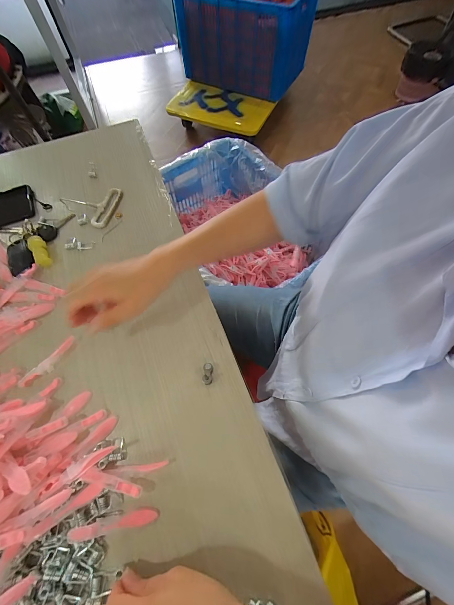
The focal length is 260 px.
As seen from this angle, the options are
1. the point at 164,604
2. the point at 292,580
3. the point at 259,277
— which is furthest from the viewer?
the point at 259,277

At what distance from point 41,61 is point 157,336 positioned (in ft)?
8.66

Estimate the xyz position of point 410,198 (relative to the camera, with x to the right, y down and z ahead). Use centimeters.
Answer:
(14.7, -8.3, 20.7)

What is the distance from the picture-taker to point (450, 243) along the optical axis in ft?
0.60

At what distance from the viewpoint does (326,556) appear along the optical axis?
764 mm

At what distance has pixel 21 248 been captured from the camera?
0.40m

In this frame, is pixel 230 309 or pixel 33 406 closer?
pixel 33 406

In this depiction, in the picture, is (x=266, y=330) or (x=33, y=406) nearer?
(x=33, y=406)

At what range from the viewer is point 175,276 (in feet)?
1.01

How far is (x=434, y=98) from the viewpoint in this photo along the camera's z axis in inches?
8.06

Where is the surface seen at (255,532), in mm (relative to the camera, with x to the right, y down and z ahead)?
(28, 230, 258)

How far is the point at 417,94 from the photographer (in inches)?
64.15

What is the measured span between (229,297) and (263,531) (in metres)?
0.41

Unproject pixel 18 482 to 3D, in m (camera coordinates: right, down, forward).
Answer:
(-0.202, 0.176, 0.252)

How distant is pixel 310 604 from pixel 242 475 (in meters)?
0.12

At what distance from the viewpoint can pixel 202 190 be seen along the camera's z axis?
1141mm

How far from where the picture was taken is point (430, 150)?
19.5 cm

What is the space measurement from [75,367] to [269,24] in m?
1.86

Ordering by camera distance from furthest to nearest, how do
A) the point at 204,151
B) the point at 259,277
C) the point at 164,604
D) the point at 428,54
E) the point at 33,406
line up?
the point at 428,54
the point at 204,151
the point at 259,277
the point at 33,406
the point at 164,604

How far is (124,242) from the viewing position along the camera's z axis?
0.42 m

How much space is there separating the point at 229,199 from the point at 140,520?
1.09 m

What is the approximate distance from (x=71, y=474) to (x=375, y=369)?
30.8 cm
